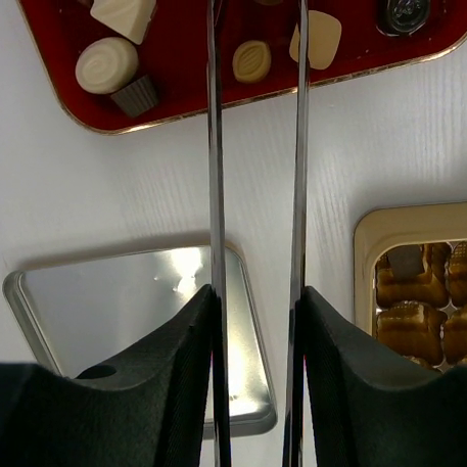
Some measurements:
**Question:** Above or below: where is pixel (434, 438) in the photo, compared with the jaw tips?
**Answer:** In the photo, pixel (434, 438) is below the jaw tips.

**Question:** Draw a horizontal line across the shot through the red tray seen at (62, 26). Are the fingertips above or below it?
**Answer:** In the shot, the fingertips are below the red tray seen at (62, 26).

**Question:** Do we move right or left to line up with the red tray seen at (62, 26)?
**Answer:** With the gripper as reference, the red tray sits to the left.

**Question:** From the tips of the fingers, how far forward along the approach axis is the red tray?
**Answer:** Depth-wise, along the approach, the red tray lies in front of the fingers by 16.3 cm.

